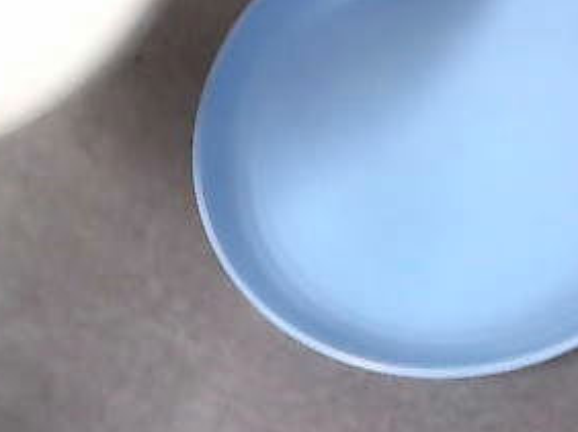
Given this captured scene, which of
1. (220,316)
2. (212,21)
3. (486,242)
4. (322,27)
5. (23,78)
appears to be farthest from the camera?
(212,21)

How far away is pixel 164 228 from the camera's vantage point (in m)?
0.39

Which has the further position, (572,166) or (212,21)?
(212,21)

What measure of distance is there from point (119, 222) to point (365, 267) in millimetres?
114

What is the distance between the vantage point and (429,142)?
36.5 cm

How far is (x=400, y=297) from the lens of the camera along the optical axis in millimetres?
343

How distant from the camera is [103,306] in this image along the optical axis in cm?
38.5

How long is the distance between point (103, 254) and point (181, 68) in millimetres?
92

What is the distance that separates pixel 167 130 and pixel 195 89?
0.02m

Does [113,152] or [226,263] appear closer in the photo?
[226,263]

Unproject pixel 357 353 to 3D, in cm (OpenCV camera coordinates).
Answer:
(2.4, 4.9, 32.5)

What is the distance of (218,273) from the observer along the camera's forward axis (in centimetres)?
37.5

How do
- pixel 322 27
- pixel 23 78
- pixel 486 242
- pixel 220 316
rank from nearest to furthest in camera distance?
pixel 23 78, pixel 486 242, pixel 220 316, pixel 322 27

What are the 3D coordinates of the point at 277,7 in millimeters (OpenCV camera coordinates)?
(-5, -88, 392)

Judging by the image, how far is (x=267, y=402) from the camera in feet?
1.14

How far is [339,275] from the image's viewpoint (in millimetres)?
354

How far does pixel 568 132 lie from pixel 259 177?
0.398ft

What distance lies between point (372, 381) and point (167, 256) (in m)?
0.10

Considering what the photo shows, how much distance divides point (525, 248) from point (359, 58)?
0.11m

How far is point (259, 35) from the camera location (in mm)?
391

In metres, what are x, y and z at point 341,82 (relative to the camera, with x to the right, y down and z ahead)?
(0.022, -0.055, 0.385)

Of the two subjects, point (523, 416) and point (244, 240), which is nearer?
point (523, 416)

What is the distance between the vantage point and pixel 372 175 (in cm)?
36.6
